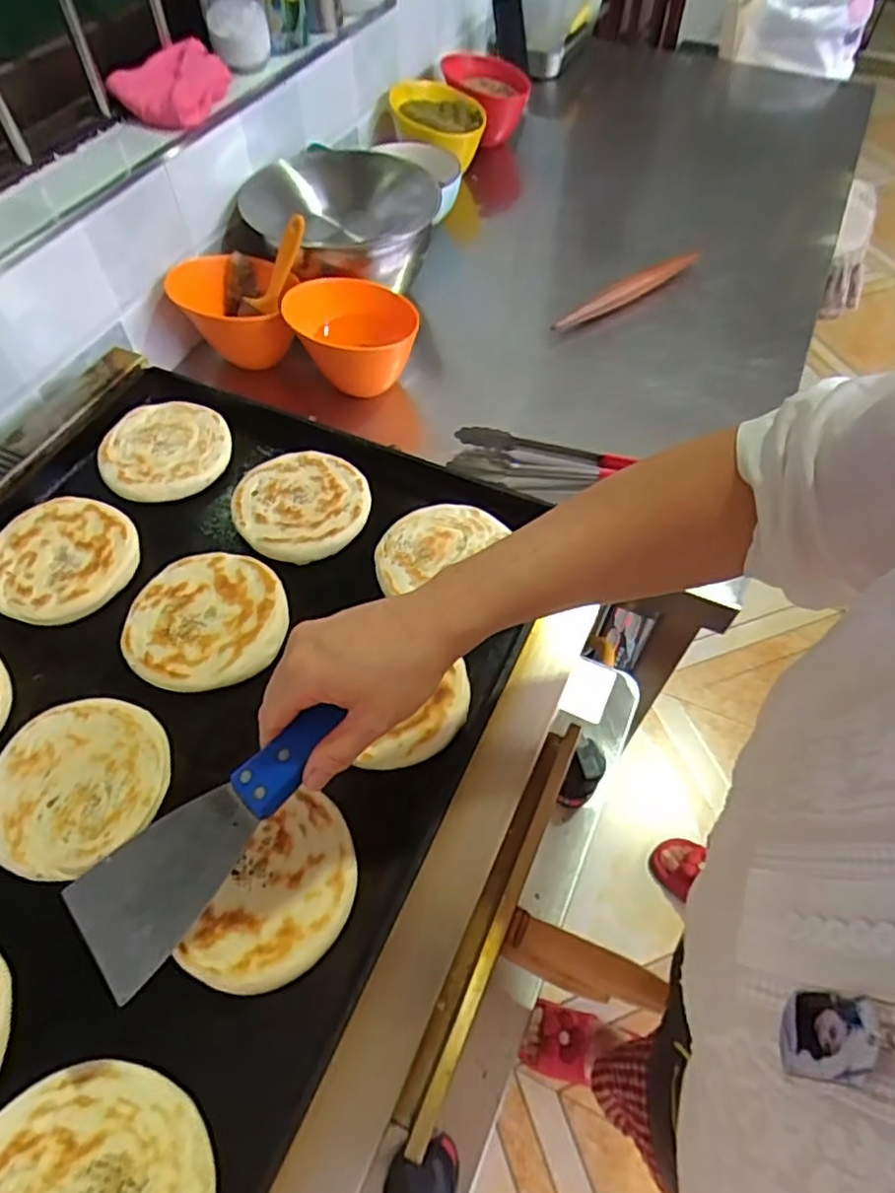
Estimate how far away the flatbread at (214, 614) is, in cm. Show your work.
Edges: (123, 624), (289, 624)
Actual size ≈ 13.8 cm
Size in the image = 289 - 123 = 166 px
Focal length ≈ 670 px
Depth = focal length · actual size / size in the image = 670 · 13.8 / 166 = 55.7 cm
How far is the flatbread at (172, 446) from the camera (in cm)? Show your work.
Edges: (97, 451), (232, 451)
Actual size ≈ 13.4 cm
Size in the image = 232 - 97 = 135 px
Depth = focal length · actual size / size in the image = 670 · 13.4 / 135 = 66.5 cm
